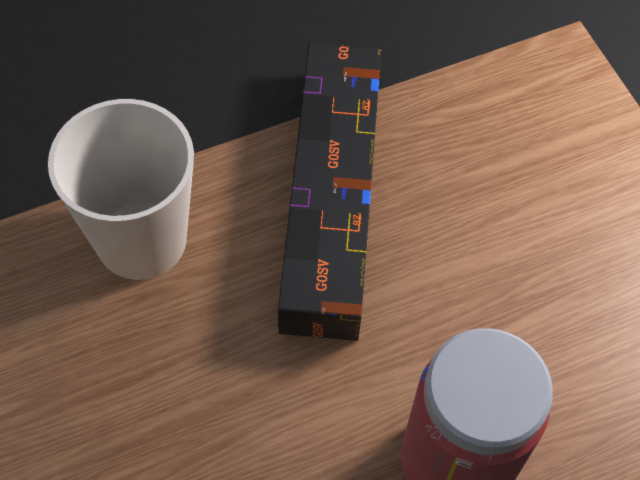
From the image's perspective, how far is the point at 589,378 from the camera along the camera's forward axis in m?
0.626

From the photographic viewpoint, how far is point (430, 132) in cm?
70.5

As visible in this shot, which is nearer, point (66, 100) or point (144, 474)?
point (144, 474)

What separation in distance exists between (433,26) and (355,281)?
222 mm

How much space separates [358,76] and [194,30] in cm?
12.9

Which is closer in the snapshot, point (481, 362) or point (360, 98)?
point (481, 362)

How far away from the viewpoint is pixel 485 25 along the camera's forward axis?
0.749m

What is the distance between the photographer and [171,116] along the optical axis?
59.7 centimetres

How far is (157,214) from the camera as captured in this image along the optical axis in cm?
57.3

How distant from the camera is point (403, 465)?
0.588 m

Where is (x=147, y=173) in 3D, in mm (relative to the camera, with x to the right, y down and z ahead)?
(-101, -39, 648)

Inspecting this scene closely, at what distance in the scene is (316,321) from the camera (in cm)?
61.5

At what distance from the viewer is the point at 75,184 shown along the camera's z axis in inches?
24.21

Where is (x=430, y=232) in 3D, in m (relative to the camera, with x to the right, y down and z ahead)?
(0.067, -0.005, 0.670)

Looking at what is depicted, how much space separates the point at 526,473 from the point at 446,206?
0.171m

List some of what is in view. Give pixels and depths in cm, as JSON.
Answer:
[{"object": "cup", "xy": [127, 179], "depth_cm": 65.2}, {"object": "box", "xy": [330, 194], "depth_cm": 64.1}]

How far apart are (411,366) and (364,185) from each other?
10.8 cm

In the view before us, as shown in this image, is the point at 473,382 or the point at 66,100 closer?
the point at 473,382
